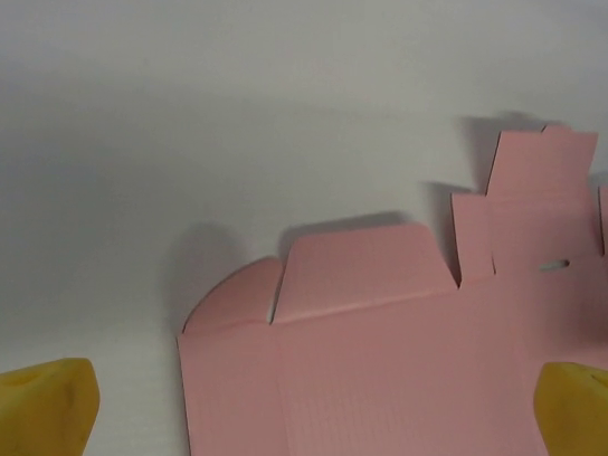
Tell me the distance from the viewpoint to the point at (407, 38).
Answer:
Depth: 10.3 inches.
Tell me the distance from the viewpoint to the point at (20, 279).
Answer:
Depth: 5.9 inches.
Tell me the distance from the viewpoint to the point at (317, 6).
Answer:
Depth: 9.3 inches.
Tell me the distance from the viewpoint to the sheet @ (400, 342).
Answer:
Depth: 8.3 inches.
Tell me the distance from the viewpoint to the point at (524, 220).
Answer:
Depth: 10.6 inches.
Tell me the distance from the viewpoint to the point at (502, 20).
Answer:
Depth: 12.1 inches.
